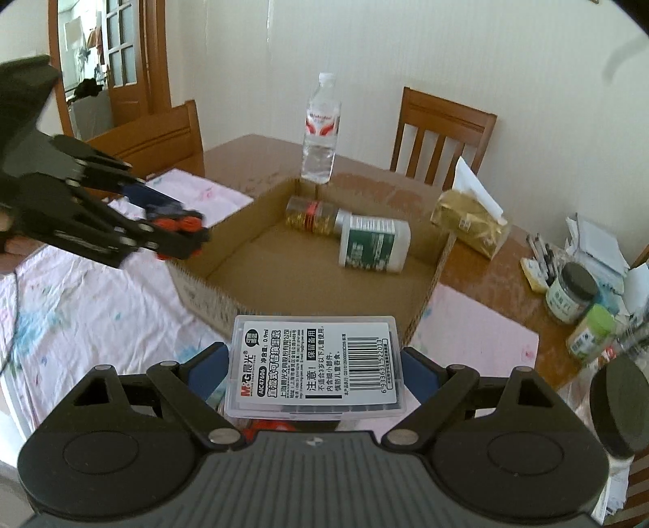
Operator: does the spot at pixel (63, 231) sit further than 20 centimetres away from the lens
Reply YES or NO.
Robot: NO
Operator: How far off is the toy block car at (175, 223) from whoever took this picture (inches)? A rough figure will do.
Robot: 8 inches
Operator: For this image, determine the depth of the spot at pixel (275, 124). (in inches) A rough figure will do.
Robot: 58 inches
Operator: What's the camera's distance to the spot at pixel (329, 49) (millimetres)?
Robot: 1069 millimetres
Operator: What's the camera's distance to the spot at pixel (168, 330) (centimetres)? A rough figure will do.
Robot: 32 centimetres
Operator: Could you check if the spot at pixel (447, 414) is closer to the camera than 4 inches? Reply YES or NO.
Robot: YES
